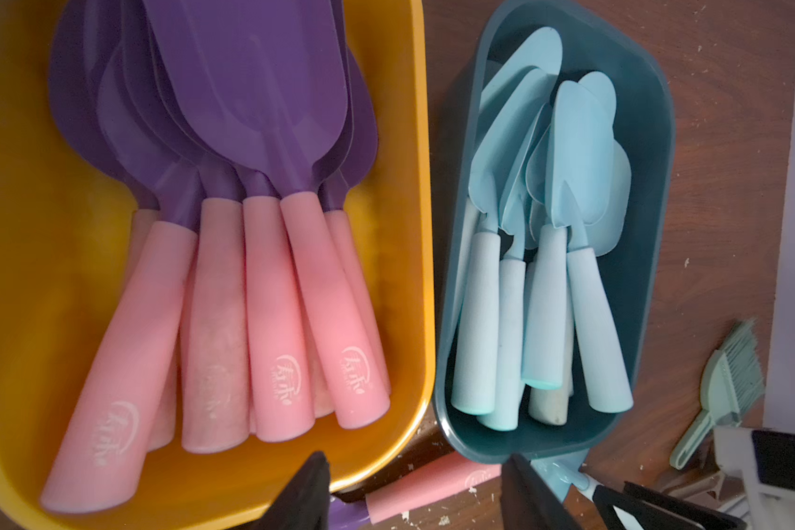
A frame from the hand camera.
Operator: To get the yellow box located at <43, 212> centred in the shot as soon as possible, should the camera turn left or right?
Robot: left
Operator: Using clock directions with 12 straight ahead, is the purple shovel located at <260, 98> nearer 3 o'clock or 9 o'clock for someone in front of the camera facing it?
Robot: 3 o'clock
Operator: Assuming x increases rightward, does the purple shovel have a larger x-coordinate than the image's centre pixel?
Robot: no
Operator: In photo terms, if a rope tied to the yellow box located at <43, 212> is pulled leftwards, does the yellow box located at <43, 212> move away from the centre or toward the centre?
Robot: away from the centre
